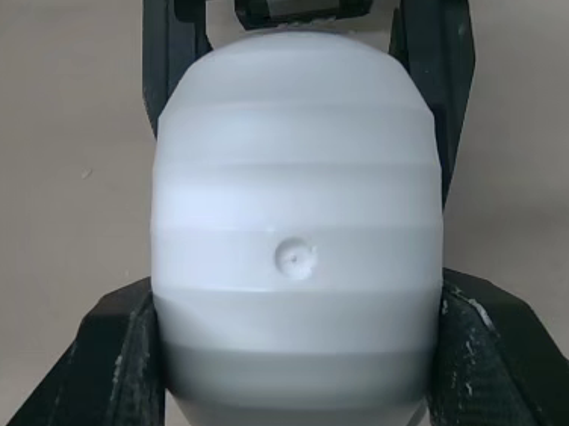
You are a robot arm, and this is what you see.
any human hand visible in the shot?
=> No, none visible
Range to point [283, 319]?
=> 79 millimetres
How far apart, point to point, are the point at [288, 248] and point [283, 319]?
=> 9 millimetres
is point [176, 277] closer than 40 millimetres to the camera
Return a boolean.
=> False
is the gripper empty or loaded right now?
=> Loaded, object between the fingers
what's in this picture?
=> A smooth white ribbed object with a small round dimple sits between black gripper fingers, over a plain beige surface.
